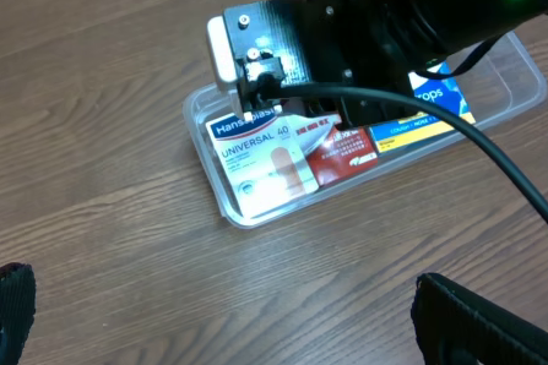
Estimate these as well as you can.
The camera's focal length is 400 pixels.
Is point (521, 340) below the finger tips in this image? yes
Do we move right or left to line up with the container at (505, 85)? right
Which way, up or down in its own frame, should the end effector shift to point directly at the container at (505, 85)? down
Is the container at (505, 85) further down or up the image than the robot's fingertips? up
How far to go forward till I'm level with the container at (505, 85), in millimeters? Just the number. 310
